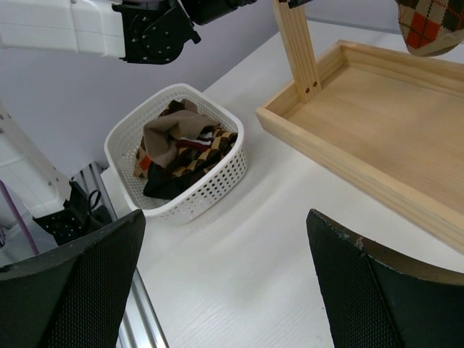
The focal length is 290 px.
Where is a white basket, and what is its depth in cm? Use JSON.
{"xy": [213, 186], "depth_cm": 47.1}
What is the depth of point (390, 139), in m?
0.443
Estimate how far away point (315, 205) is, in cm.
43.3
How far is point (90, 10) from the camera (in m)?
0.287
